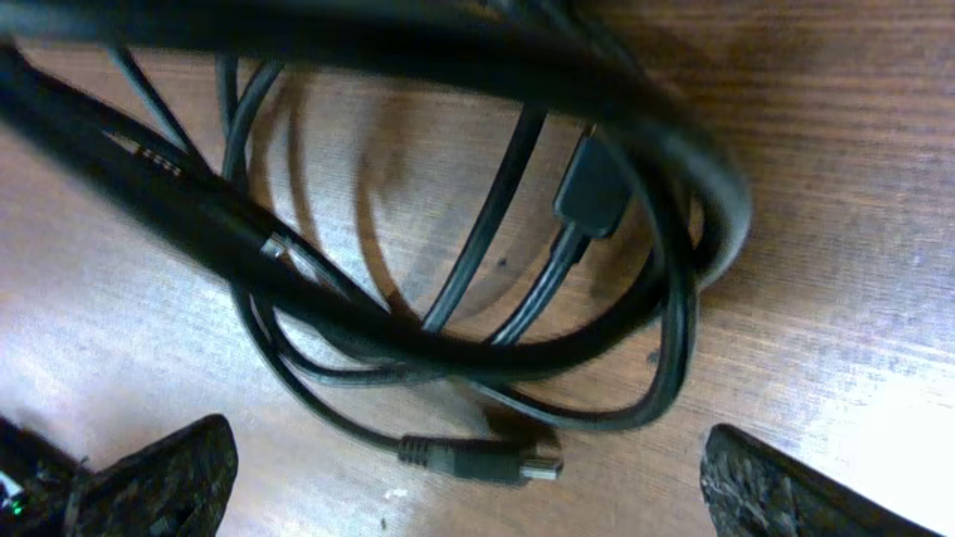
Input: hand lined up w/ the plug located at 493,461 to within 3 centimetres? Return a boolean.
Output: false
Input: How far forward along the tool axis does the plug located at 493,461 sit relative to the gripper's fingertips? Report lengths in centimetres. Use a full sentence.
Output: Moving straight along its axis, the tool tip reaches the level of the plug located at 493,461 after 4 centimetres.
